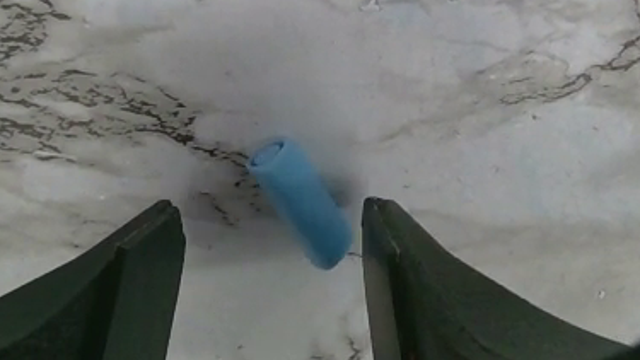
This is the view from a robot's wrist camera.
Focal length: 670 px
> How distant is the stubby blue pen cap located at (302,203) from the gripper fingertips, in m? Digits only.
0.008
